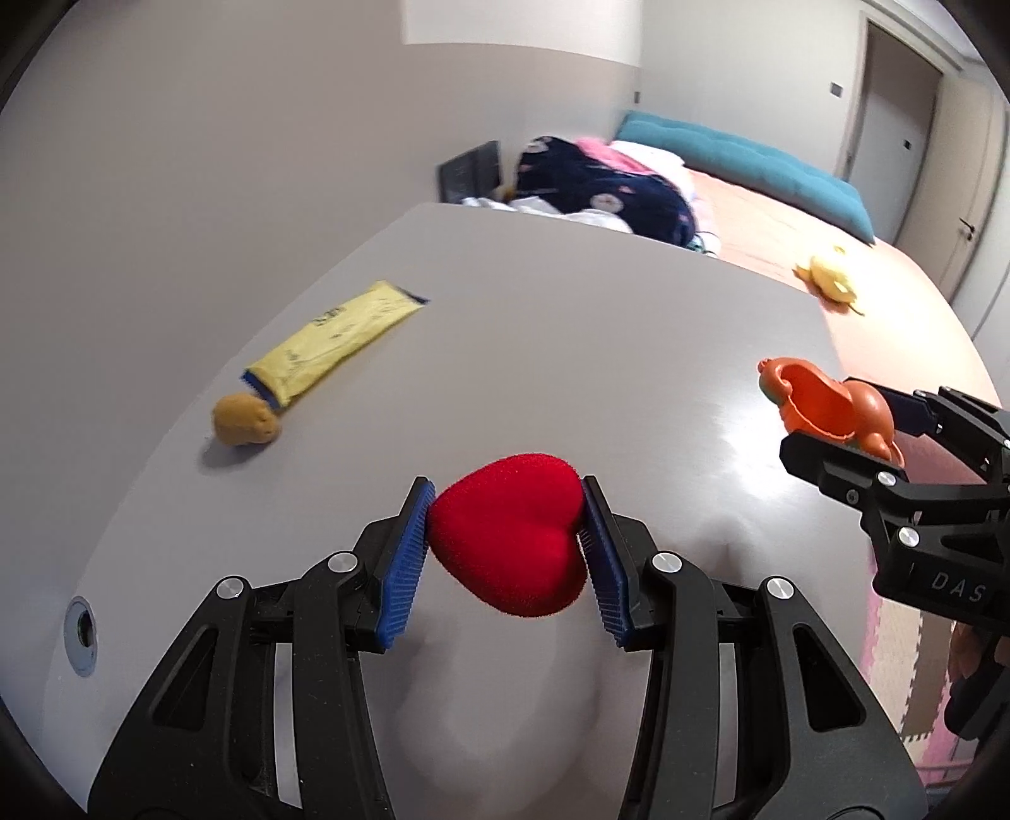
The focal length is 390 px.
Imagine a barrier running down the left edge of the frame. Which would be nearer to it sideways, the red heart-shaped sponge or the brown plush toy?

the brown plush toy

Which way does the red heart-shaped sponge slide in the picture if it's pulled away from the yellow tube, left or right?

right

Which of the image's two halves, right or left, should you print if you want the brown plush toy in the print?

left

Suppose the image is cut down the middle and the two halves trade places. Would the yellow tube then sit in the right-hand half?

yes

Sweeping your gaze up the frame from its lower edge, which would you notice first, the yellow tube or the red heart-shaped sponge?

the red heart-shaped sponge

